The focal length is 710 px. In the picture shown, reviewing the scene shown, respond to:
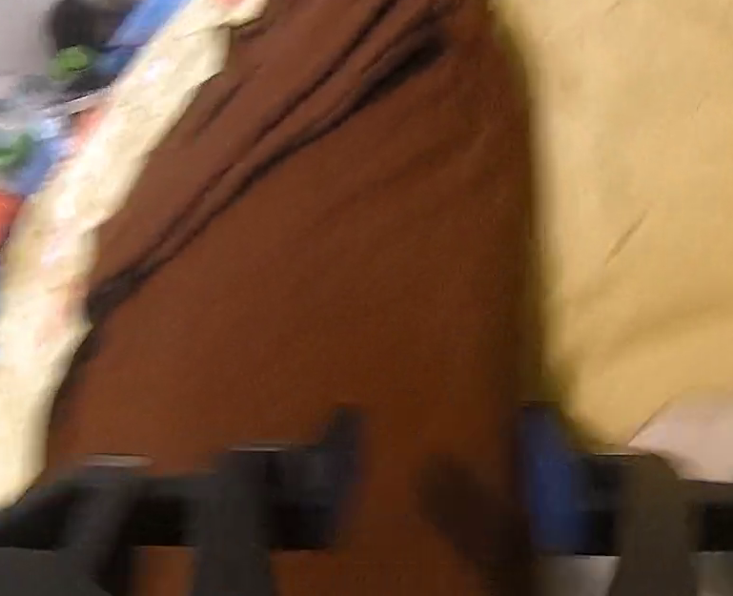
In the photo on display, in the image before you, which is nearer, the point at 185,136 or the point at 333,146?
the point at 333,146

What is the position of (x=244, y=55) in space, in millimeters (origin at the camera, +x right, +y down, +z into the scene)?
(-93, -177, 500)

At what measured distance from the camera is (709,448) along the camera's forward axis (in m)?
0.124

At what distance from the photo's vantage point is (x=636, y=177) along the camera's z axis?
0.550 feet

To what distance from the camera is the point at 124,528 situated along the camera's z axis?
7.9 cm

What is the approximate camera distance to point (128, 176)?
0.648 meters

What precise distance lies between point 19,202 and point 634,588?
1.874 metres

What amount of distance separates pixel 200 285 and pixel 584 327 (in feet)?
0.809

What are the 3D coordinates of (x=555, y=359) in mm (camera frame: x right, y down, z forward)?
(45, 15, 166)

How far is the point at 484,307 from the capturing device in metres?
0.182

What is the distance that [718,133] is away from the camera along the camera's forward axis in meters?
0.151

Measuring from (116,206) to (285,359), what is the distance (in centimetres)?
40.6

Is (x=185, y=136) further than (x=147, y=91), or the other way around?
(x=147, y=91)

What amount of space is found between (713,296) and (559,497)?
7.0 centimetres

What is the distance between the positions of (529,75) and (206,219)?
23.3 cm

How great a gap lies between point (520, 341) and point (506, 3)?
149 mm

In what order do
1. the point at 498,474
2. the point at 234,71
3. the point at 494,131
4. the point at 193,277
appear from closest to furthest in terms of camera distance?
the point at 498,474 < the point at 494,131 < the point at 193,277 < the point at 234,71

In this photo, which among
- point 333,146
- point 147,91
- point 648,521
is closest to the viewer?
point 648,521

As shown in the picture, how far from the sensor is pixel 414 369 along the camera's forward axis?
18.3cm

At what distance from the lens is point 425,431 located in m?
0.164

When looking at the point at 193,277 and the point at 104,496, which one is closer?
the point at 104,496

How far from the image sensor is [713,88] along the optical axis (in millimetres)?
157

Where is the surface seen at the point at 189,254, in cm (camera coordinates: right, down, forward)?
(-10.3, -2.5, 40.4)
